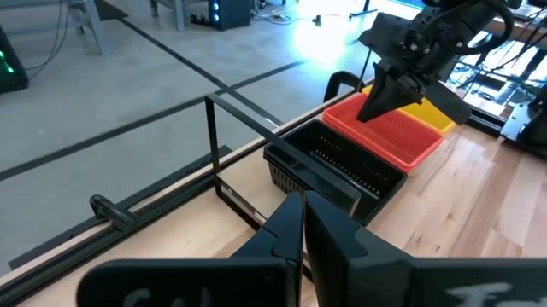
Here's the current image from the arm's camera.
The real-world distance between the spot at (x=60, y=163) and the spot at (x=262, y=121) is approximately 50.6 inches.
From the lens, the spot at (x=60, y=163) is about 61.6 inches away.
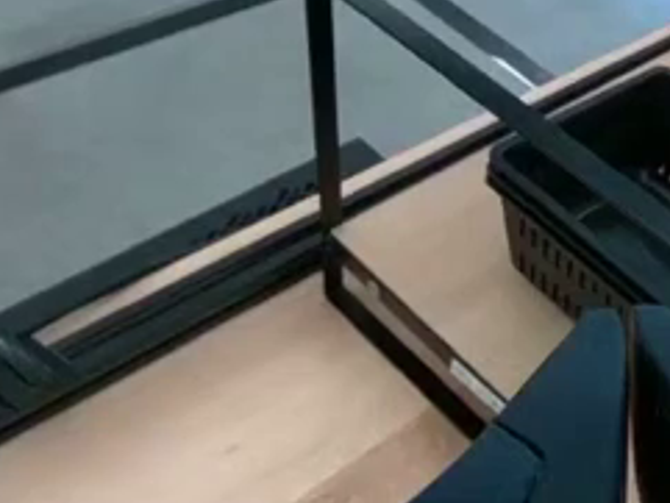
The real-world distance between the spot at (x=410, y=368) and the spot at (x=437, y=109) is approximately 60.7 inches.
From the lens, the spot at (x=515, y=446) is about 2.8 inches away.
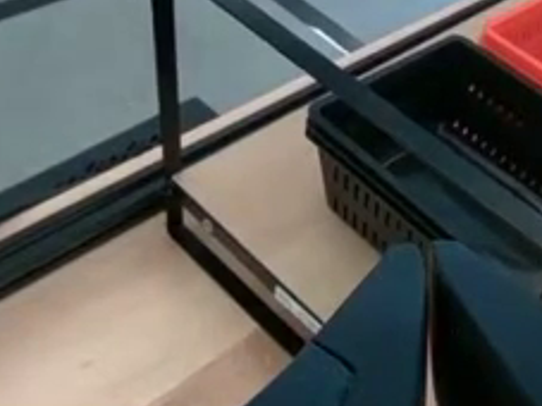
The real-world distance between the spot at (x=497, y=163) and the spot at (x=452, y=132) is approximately 1.3 inches.
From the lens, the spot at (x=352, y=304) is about 3.4 inches away.
